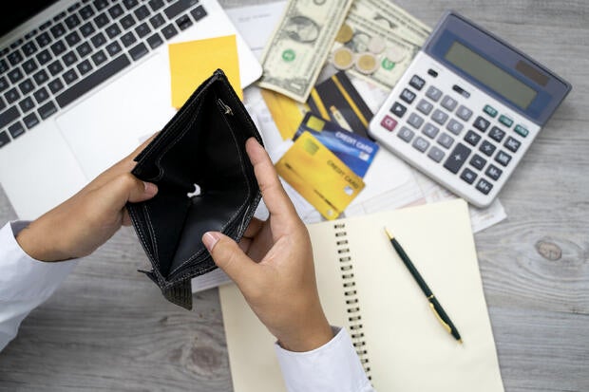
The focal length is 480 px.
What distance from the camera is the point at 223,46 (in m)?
0.64

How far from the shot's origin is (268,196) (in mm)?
501

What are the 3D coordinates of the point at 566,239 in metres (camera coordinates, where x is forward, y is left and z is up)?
(0.64, -0.36, -0.06)

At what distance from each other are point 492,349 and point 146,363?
1.46 ft

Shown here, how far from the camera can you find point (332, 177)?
0.65m

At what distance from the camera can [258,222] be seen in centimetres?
61

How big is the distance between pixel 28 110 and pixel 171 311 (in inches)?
12.6

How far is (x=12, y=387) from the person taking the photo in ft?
2.10

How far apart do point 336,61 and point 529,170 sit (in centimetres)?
30

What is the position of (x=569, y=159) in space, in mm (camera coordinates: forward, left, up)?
(649, -369, 48)

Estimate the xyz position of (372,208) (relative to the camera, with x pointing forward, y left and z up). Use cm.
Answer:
(64, -10, -2)

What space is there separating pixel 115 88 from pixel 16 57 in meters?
0.13

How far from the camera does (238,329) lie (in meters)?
0.62

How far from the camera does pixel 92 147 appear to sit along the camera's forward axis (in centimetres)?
63

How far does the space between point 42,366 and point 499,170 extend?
65 cm

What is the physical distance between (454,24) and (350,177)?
245mm

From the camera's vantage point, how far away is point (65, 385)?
63cm

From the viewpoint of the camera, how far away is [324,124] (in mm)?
654
